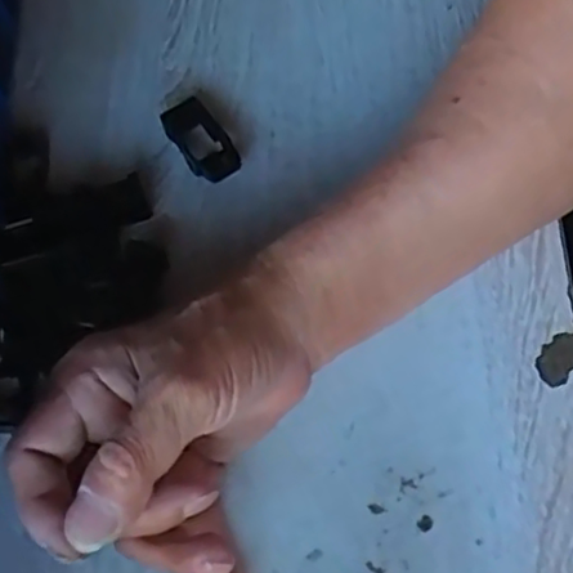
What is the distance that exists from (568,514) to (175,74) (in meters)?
0.29

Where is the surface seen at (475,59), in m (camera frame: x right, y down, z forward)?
(0.084, -0.101, 0.358)

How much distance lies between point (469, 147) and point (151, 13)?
0.715 feet

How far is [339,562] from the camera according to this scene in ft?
1.14

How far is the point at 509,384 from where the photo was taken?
14.82 inches

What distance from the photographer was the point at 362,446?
364 mm

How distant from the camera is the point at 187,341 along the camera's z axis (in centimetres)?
30.0

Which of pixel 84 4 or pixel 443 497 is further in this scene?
pixel 84 4

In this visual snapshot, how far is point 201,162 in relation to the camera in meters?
0.41

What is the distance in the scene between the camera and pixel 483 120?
348 mm

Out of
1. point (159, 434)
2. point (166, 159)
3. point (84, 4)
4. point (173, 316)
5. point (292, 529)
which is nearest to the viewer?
point (159, 434)

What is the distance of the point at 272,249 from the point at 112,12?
219mm

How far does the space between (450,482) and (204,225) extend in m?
0.16

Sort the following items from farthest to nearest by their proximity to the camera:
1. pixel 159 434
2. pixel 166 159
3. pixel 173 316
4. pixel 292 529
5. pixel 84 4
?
pixel 84 4 > pixel 166 159 > pixel 292 529 > pixel 173 316 > pixel 159 434

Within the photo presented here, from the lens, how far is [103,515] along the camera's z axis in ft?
0.90

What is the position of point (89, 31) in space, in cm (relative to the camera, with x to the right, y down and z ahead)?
(-11.6, -15.0, 45.9)

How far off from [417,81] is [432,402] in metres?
0.18

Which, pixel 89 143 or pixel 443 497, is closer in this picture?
pixel 443 497

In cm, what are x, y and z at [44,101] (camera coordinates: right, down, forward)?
(-13.4, -10.3, 43.4)

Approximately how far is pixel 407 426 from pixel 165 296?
127 millimetres

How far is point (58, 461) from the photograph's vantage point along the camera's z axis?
11.66 inches

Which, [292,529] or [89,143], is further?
[89,143]

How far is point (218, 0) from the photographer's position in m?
0.47
